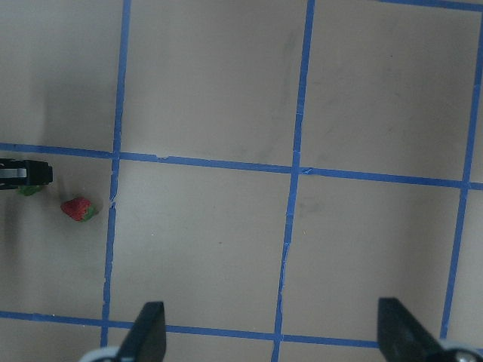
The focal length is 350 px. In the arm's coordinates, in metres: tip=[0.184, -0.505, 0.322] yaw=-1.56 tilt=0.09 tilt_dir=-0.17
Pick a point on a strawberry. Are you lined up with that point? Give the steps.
Strawberry: pixel (79, 207)
Spot straight below the gripper: (250, 221)
Error right in the image ≈ -0.221 m
Error up in the image ≈ 0.026 m
Image right, in the arm's axes = (cos(yaw), sin(yaw)) = (cos(-1.56), sin(-1.56)) = (0.011, -1.000)
Image up, in the arm's axes = (-sin(yaw), cos(yaw)) = (1.000, 0.011)
Move = error right × image right + error up × image up = -0.221 × (0.011, -1.000) + 0.026 × (1.000, 0.011) = (0.024, 0.221) m
Target = tip + move = (0.184, -0.505) + (0.024, 0.221) = (0.208, -0.284) m
Distance to move = √(0.024² + 0.221²) = 0.222 m
Lined up (within 0.02 m)? 0.222 ≥ 0.02, so no
